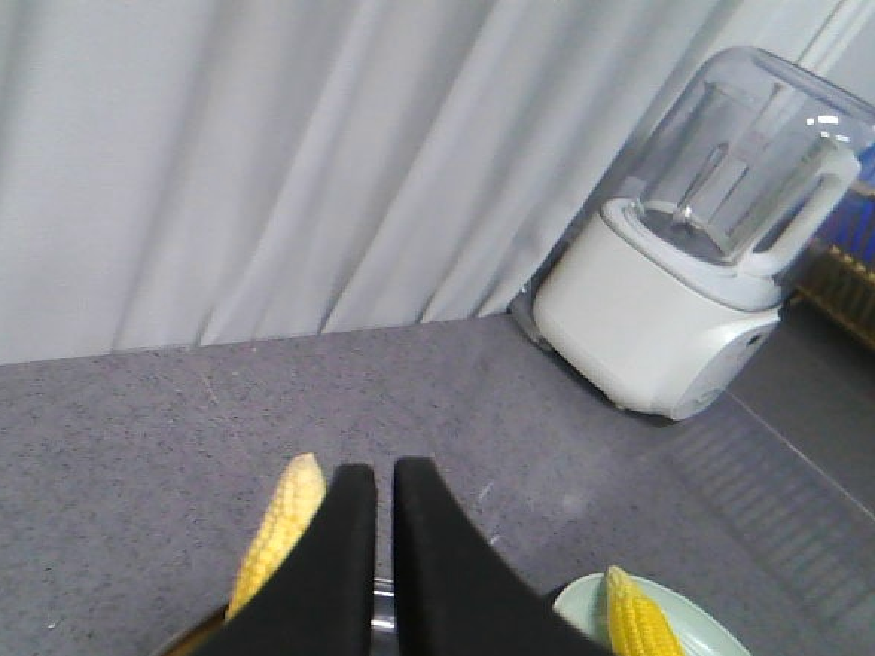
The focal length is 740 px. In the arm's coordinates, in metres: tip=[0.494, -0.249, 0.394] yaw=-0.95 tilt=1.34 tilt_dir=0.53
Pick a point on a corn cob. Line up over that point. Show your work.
Corn cob: at (645, 640)
Going straight down, the gripper lands at: (379, 515)
Error right in the picture ~ 0.300 m
Error up in the picture ~ 0.192 m, ignoring height (the point only appears below the landing spot because of the viewpoint)
Picture right, in the arm's axes = (cos(yaw), sin(yaw)) = (cos(-0.95), sin(-0.95)) = (0.582, -0.813)
Picture up, in the arm's axes = (-sin(yaw), cos(yaw)) = (0.813, 0.582)
Move = error right * picture right + error up * picture up = 0.300 * (0.582, -0.813) + 0.192 * (0.813, 0.582) = (0.331, -0.132) m
New position = tip + move = (0.494, -0.249) + (0.331, -0.132) = (0.825, -0.381) m
Length of the move = sqrt(0.331**2 + (-0.132)**2) = 0.356 m
Lined up to begin with (within 0.02 m)? 0.356 >= 0.02, so no
